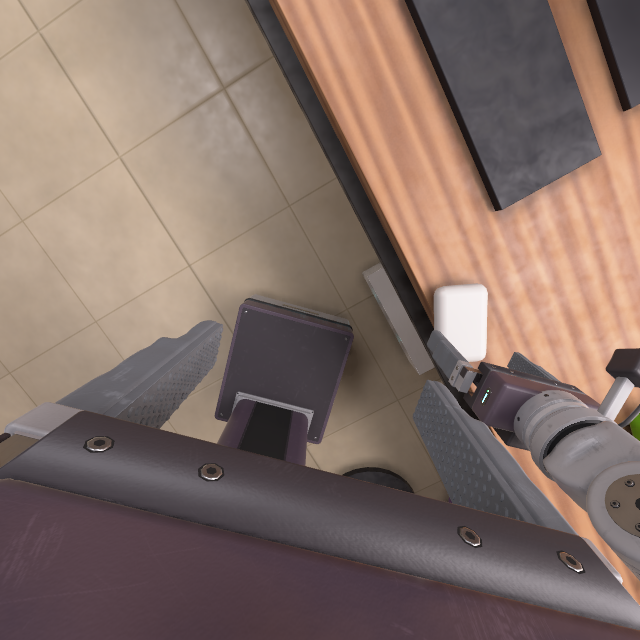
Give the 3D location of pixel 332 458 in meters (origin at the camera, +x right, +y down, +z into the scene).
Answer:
(0.055, 0.613, 1.514)

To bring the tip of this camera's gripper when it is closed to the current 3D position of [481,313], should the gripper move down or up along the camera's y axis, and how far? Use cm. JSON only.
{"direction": "up", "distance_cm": 3.9}

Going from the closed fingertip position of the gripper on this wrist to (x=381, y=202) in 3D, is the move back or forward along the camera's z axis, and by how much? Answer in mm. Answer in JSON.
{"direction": "forward", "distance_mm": 388}

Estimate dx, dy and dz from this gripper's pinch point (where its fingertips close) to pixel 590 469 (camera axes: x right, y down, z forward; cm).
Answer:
(19.4, 7.9, 6.2)

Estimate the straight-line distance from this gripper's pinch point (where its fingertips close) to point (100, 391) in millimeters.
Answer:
109

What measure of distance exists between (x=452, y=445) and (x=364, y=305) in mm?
1233

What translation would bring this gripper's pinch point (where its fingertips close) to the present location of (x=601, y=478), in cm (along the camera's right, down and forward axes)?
(19.0, 7.9, 4.7)

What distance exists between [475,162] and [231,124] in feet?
3.20

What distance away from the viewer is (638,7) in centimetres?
49.7

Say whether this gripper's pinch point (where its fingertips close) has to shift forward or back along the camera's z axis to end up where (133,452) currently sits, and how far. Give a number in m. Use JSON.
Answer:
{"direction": "back", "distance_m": 0.121}

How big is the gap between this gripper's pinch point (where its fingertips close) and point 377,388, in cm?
130.6

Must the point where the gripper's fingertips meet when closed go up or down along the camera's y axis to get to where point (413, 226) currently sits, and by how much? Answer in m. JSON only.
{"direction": "up", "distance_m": 0.186}

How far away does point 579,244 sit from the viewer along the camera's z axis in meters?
0.59

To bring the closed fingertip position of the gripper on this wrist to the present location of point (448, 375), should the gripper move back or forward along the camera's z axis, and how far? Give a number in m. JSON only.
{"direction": "forward", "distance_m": 0.197}

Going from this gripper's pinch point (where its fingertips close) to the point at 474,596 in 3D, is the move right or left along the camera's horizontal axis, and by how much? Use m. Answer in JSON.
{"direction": "right", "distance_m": 0.023}

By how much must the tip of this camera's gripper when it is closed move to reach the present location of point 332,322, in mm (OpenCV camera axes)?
(44, -19, 1031)

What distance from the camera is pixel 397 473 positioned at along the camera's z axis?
1.53m

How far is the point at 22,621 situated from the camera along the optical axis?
0.116 ft

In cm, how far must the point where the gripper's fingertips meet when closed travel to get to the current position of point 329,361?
98.1

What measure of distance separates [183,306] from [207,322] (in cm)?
128.7
